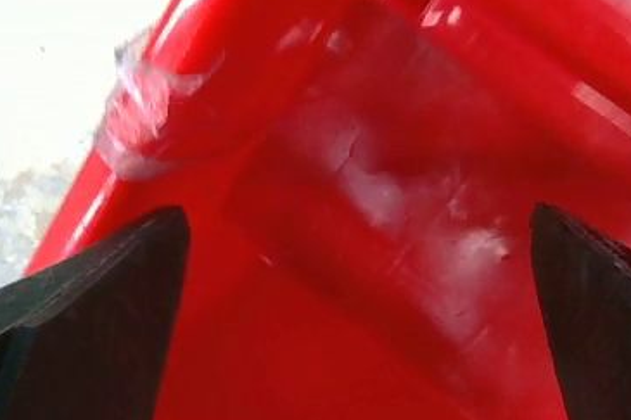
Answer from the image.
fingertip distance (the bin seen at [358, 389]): 3 inches.
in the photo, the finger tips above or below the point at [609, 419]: Above.
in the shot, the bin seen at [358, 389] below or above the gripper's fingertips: Below.
